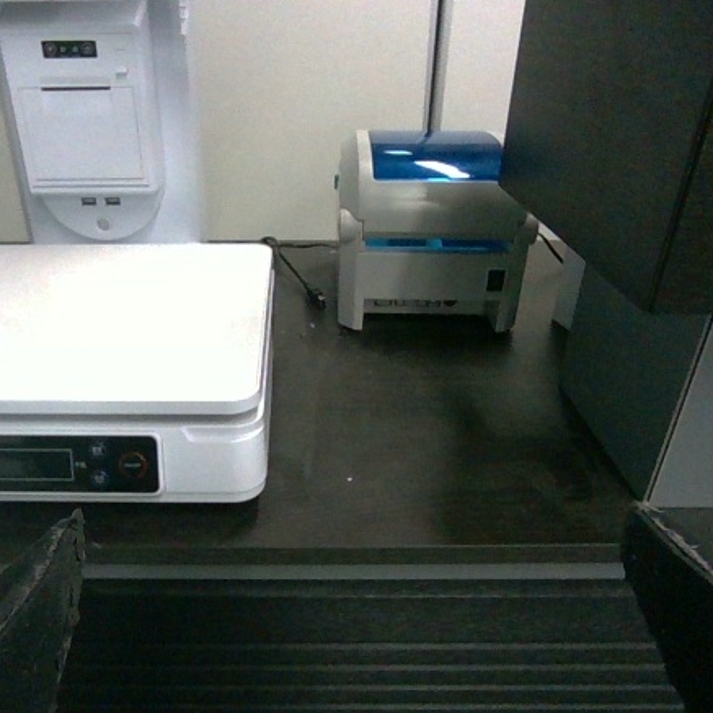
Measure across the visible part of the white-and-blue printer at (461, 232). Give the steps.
Physical size ≈ 18.5 cm
Endpoints: (338, 232), (537, 232)
Apparent size = 537 - 338 = 199 px
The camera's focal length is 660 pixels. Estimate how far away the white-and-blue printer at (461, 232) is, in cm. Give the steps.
Distance from the camera = focal length * physical size / apparent size = 660 * 18.5 / 199 = 61.4 cm
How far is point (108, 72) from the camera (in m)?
0.58
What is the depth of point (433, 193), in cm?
59.3
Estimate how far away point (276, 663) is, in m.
0.45
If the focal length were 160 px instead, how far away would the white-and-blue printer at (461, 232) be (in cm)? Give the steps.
Distance from the camera = focal length * physical size / apparent size = 160 * 18.5 / 199 = 14.9 cm
